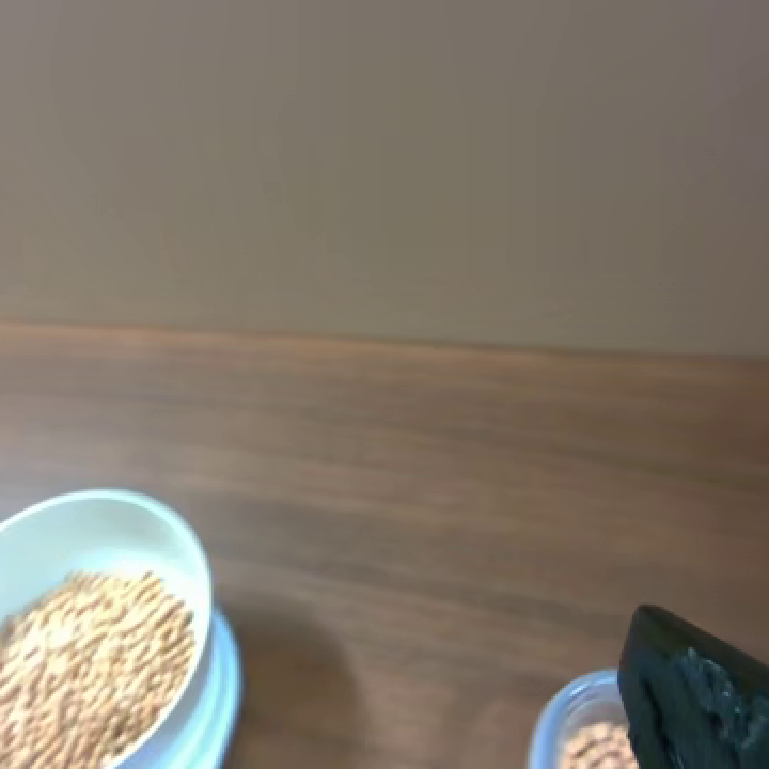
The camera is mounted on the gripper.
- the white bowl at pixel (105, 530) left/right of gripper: left
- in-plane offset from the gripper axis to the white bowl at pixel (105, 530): left: 12 cm, then down: 19 cm
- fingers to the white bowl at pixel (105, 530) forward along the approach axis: 28 cm
